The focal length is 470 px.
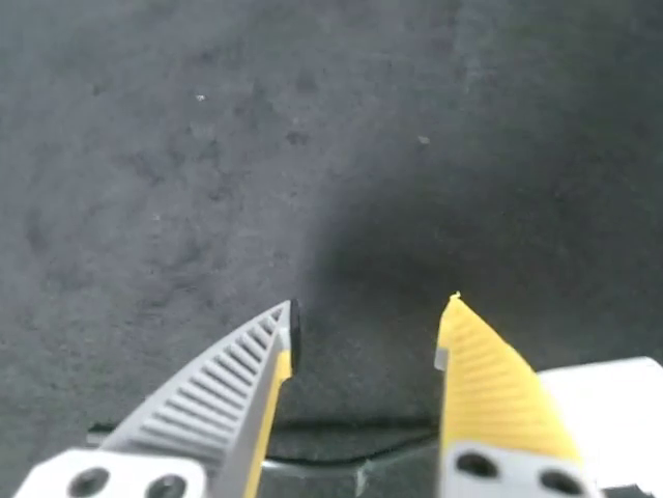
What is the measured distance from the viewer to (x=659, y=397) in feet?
0.44

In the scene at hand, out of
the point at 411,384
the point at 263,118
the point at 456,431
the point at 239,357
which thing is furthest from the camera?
the point at 411,384

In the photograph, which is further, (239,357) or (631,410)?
(631,410)

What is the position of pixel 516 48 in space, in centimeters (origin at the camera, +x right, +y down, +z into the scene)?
(4.8, -4.8, 11.7)

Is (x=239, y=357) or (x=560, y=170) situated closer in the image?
(x=239, y=357)

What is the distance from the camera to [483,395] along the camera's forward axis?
9.0cm

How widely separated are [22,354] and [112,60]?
0.10 metres

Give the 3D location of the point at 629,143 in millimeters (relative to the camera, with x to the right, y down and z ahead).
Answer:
(81, -26, 124)

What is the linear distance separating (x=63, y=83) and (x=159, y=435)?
0.09 metres

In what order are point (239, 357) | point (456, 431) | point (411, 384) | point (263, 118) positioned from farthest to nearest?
point (411, 384)
point (263, 118)
point (239, 357)
point (456, 431)

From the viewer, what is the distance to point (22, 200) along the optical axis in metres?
0.13

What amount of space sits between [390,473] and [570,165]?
113 millimetres

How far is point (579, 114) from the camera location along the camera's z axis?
0.12 meters

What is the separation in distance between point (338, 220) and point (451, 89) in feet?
0.15

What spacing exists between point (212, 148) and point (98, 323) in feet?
0.22

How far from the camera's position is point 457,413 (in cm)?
8.6

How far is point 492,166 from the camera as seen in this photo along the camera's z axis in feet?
0.42

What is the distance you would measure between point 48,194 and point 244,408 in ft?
0.29

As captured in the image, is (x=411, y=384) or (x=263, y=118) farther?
(x=411, y=384)

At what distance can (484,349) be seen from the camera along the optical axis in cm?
10.4

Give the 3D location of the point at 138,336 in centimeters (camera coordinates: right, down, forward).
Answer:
(-5.6, 2.9, 14.7)

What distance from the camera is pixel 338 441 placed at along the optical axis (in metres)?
0.16

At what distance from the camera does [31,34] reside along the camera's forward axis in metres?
0.12
